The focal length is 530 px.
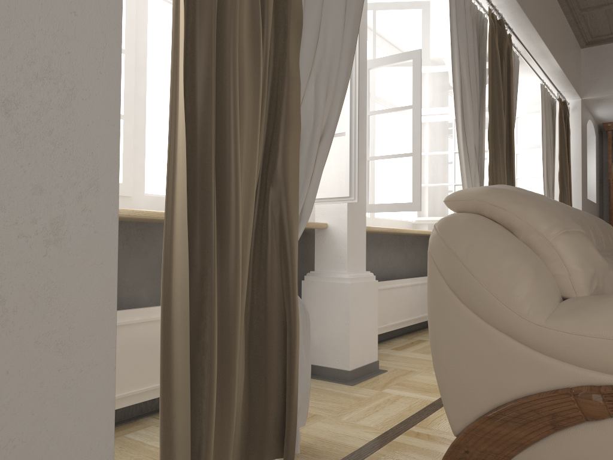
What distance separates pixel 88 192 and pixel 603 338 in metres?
1.27

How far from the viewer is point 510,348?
1510 millimetres

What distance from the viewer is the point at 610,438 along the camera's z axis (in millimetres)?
1357

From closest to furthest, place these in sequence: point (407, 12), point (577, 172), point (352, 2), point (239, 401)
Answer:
point (239, 401), point (352, 2), point (407, 12), point (577, 172)

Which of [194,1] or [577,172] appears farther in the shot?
[577,172]

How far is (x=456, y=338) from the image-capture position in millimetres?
1609

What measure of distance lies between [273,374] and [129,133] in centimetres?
121

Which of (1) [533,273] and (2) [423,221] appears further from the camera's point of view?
(2) [423,221]

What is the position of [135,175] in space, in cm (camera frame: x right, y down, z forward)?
(-72, -23, 223)

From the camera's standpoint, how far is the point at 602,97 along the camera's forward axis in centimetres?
573

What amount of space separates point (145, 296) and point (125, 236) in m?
0.26

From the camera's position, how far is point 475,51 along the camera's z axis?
333 cm

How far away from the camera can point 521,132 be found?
242 inches

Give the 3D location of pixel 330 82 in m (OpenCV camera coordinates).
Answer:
(0.09, -0.53, 1.91)

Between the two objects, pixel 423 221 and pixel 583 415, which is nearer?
pixel 583 415

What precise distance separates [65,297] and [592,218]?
2392 mm

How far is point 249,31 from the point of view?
1486mm

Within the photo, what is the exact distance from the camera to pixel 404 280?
12.8ft

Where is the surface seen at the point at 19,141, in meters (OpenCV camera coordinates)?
(-0.46, -0.14, 0.85)

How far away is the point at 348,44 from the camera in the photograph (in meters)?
2.04

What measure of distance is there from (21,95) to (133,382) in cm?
136

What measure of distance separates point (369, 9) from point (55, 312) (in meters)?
3.02

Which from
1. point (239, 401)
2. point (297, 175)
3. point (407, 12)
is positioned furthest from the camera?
point (407, 12)
